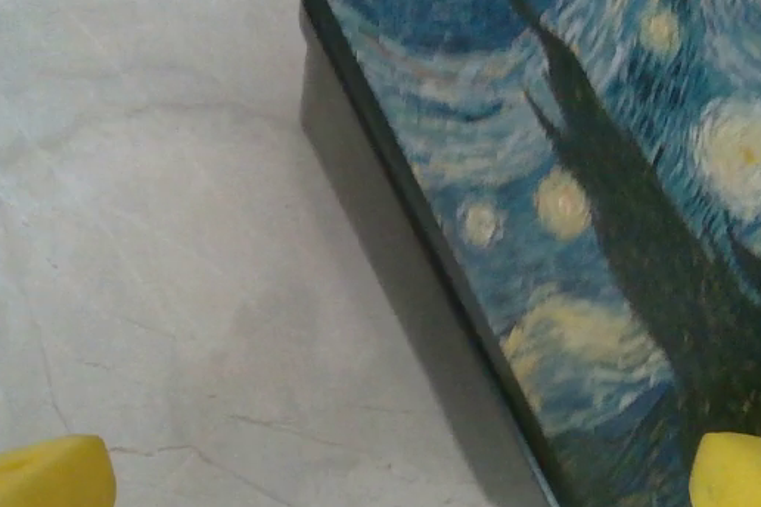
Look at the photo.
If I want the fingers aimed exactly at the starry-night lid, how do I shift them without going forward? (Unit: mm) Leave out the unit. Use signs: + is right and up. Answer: [53, 45]
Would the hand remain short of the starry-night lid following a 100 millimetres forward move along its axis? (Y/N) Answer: N
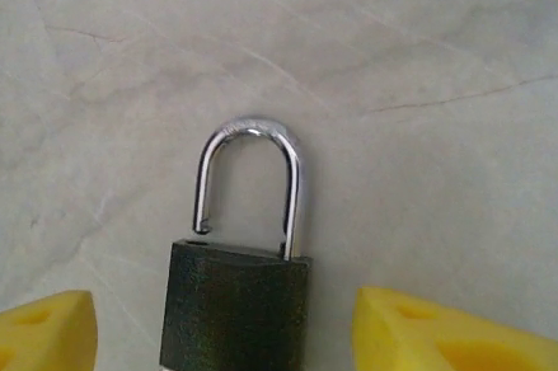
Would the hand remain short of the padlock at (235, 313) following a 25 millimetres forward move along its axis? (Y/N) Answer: N
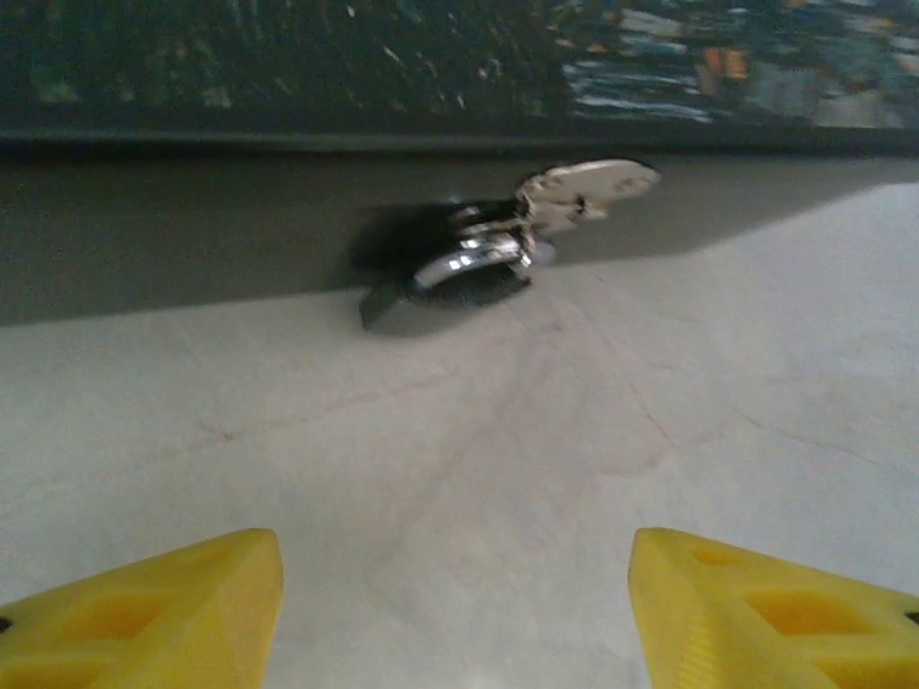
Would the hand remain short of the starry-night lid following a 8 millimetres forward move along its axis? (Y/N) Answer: Y
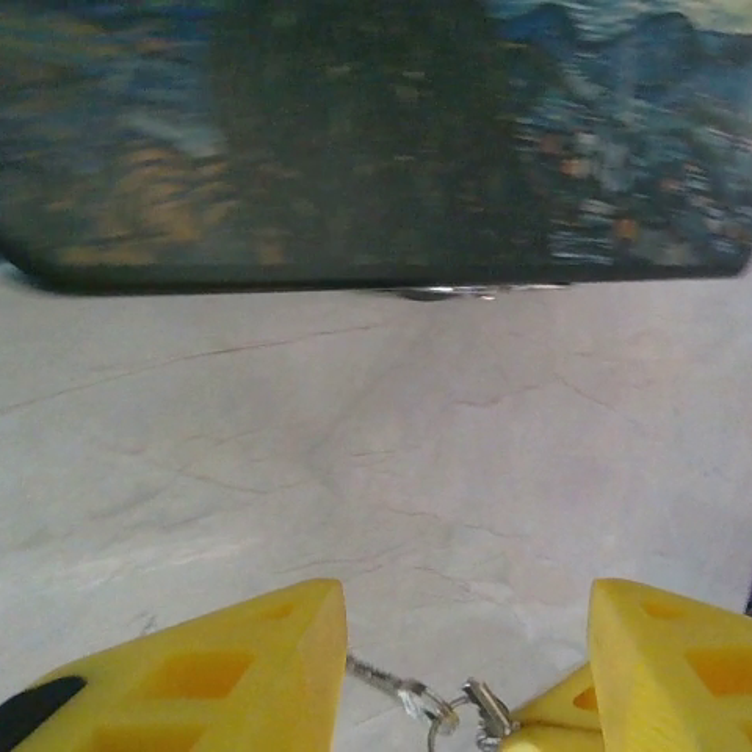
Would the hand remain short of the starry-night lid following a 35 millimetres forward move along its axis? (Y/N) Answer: N
